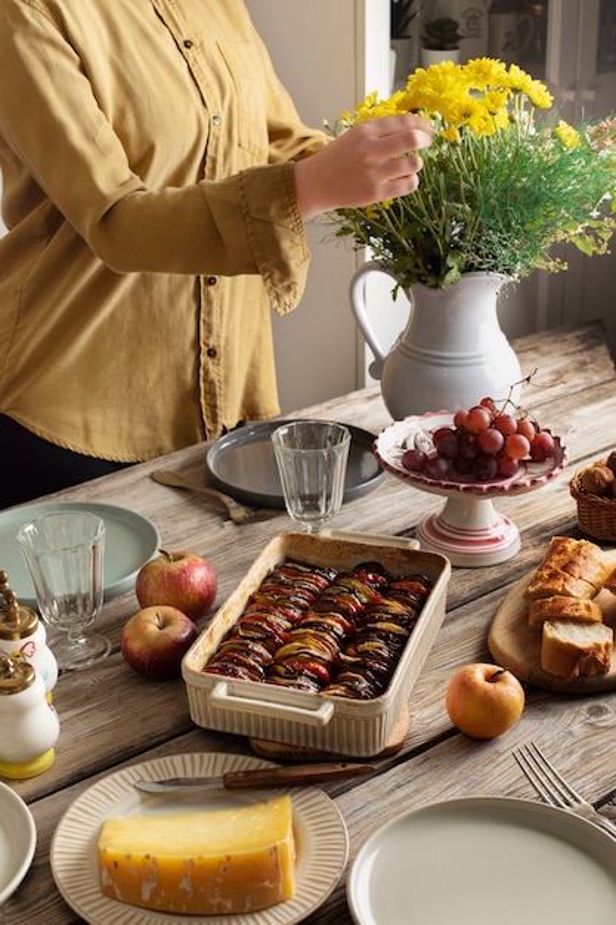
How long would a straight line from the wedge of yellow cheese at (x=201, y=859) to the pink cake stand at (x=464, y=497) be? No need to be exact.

2 feet

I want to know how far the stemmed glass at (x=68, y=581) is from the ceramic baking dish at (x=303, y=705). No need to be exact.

1 foot

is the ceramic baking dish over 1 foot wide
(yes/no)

No

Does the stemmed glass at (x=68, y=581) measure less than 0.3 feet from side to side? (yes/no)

Yes

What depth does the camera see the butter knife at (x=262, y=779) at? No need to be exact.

5 feet

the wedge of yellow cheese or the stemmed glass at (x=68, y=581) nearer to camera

The wedge of yellow cheese

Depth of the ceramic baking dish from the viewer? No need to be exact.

5 feet

